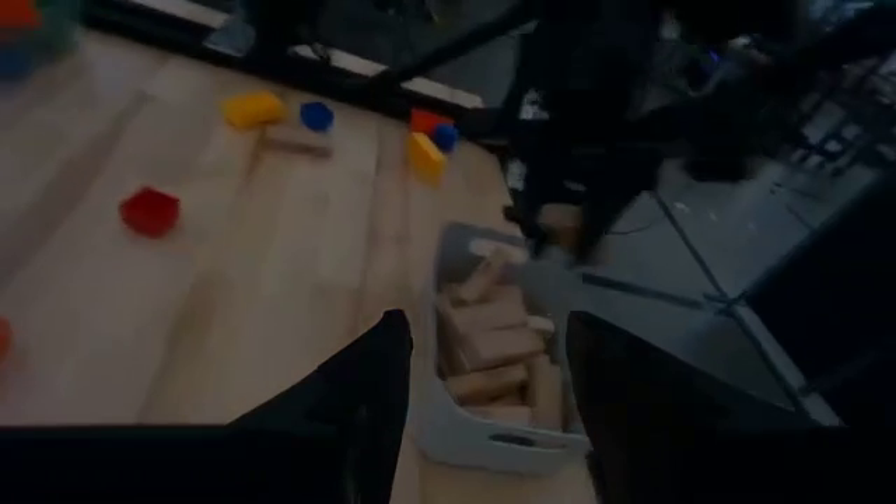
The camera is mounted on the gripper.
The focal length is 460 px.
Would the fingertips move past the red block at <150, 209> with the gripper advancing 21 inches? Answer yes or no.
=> yes
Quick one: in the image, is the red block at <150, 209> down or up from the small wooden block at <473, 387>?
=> up
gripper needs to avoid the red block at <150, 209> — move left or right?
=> right
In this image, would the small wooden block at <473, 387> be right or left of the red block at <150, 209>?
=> right
